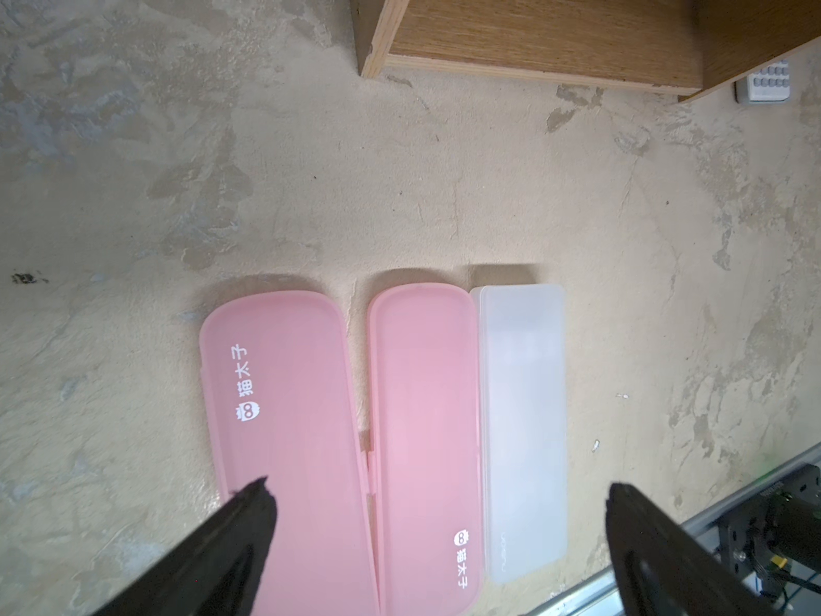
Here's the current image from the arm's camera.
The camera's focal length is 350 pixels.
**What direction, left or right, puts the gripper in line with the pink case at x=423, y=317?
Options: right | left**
left

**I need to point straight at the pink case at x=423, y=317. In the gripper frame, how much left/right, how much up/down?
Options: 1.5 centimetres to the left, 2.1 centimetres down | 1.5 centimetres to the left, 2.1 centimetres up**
1.5 centimetres to the left, 2.1 centimetres down

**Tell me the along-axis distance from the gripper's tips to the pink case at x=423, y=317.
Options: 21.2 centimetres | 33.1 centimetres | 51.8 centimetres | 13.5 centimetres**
13.5 centimetres

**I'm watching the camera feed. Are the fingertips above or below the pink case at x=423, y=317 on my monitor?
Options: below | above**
below

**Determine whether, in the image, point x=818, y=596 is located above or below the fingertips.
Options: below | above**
below

